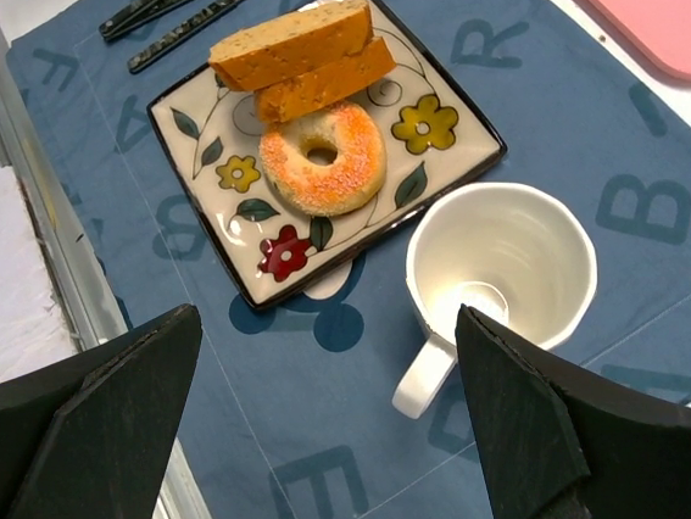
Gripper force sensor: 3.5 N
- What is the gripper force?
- 3.5 N
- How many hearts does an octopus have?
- An octopus has three hearts.
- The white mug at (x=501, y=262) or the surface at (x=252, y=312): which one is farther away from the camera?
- The surface at (x=252, y=312).
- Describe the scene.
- A square plate painted with flowers holds a ring-shaped baked item and two orange-brown slices. An empty white mug sits beside it on a blue cloth printed with letters. Two dark gripper fingers reach in from the bottom, and dark utensils lie near the top left.
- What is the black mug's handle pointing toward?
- The mug is white, not black; its handle points toward the gripper.
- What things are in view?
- A plate, a donut or bagel, bread-like slices, a mug, dark utensils, a blue cloth and gripper fingers.
